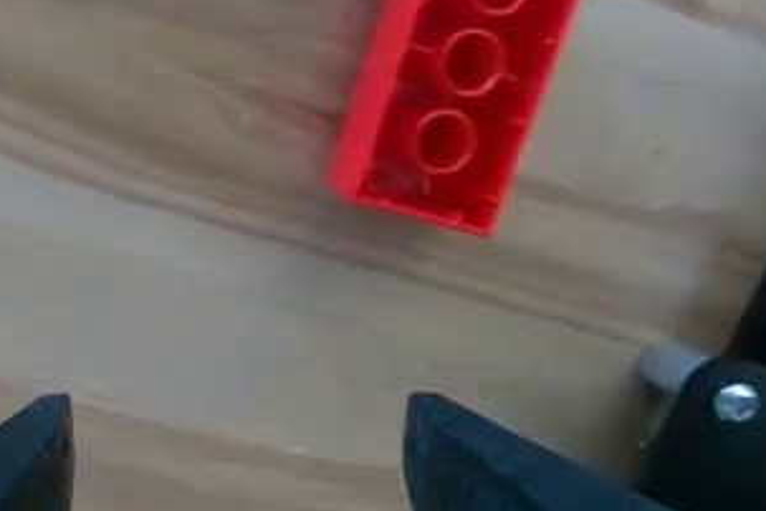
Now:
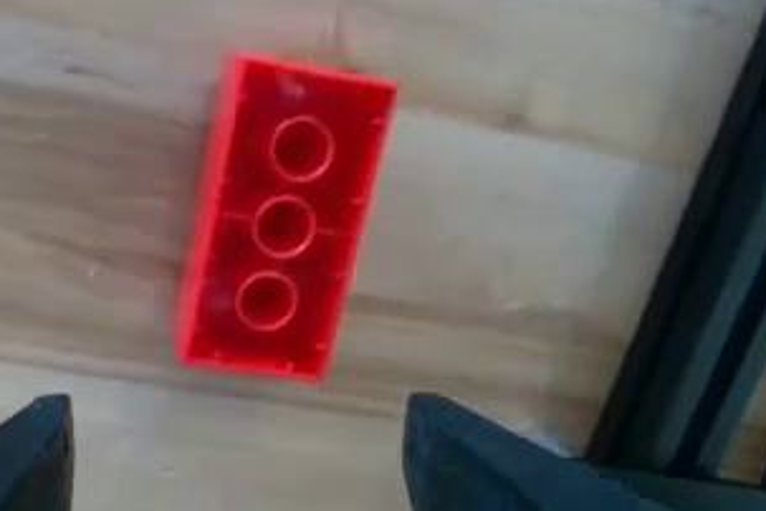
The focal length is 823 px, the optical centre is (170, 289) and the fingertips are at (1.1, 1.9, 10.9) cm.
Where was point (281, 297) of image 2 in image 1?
[459, 139]
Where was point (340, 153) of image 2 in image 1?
out of view
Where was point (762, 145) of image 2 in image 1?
out of view
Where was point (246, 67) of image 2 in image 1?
out of view
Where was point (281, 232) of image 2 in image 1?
[466, 70]
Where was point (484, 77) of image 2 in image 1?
out of view
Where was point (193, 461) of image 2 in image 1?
[328, 333]
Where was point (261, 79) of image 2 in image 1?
out of view
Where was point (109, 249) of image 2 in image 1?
[270, 92]
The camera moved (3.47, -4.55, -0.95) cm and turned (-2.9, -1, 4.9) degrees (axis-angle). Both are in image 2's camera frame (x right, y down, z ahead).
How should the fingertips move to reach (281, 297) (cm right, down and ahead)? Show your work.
In image 1: (459, 139)
Lens distortion: small
With the camera's turn undone = (459, 139) rotated by (2.9, 1, -4.9) degrees = (463, 69)
Parallax in y = 69 - 297 = -228 px
Pixels from centre = 69 - 289 = -220 px
Depth = (focal length * move down - pixels from centre * move ahead) / parallax = (823 * (-4.55) - (-220) * (-0.95)) / (-228) = (-3744.65 - 209) / (-228) = -3953.65 / (-228) = 17.3 cm
Right of the camera = (x - centre x) * depth / focal length = (281 - 170) * 17.3 / 823 = 2.3 cm
Down from the camera = (y - centre y) * depth / focal length = (297 - 289) * 17.3 / 823 = 0.2 cm
From the fingertips = (right, down, depth) - fingertips = (2.3, 0.2, 17.3) - (1.1, 1.9, 10.9) = (1.2, -1.7, 6.4) cm
Between the fingers? no
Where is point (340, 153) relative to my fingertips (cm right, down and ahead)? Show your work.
In image 1: out of view, so can't triangulate
Estimated depth: about 16.4 cm
Right of the camera = (x - centre x) * depth / focal length = (340 - 170) * 16.4 / 823 = 3.4 cm
Down from the camera = (y - centre y) * depth / focal length = (153 - 289) * 16.4 / 823 = -2.7 cm
From the fingertips = (right, down, depth) - fingertips = (3.4, -2.7, 16.4) - (1.1, 1.9, 10.9) = (2.3, -4.6, 5.5) cm
Between the fingers? no
